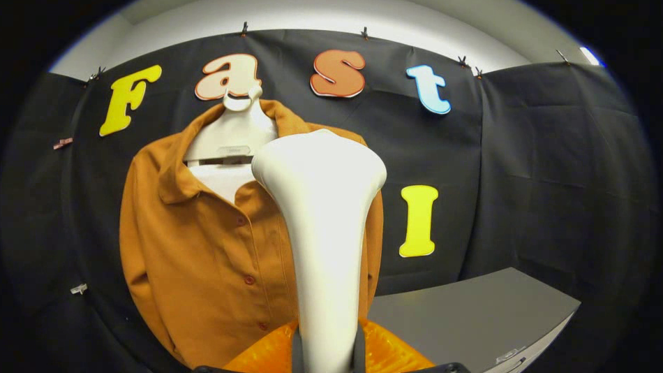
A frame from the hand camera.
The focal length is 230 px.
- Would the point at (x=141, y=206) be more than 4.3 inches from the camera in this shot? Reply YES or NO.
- YES
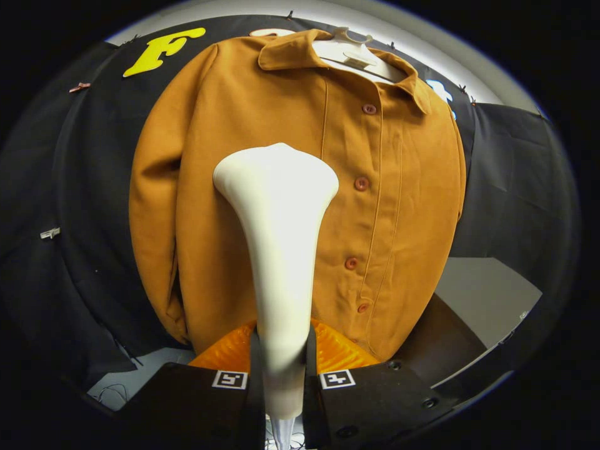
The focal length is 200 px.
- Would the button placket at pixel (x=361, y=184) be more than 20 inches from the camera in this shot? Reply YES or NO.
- NO
